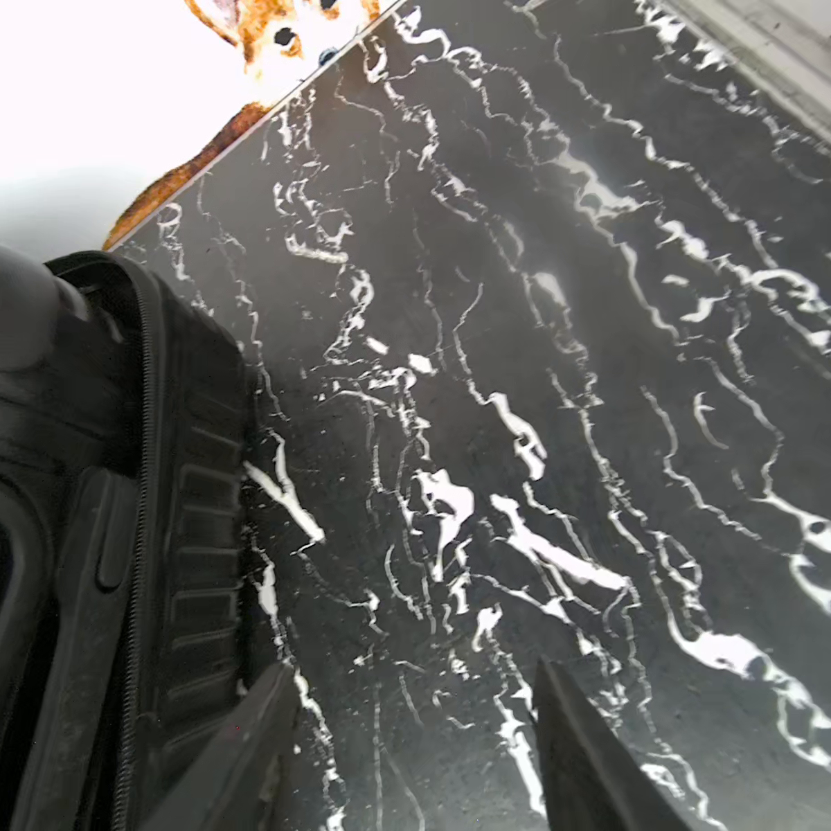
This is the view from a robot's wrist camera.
Measured left/right from the fingertips, the zipper seen at x=146, y=321 sits 0.138 meters left.
Counting only the direction the gripper points, the zipper seen at x=146, y=321 is ahead of the jaw tips by 0.167 meters.
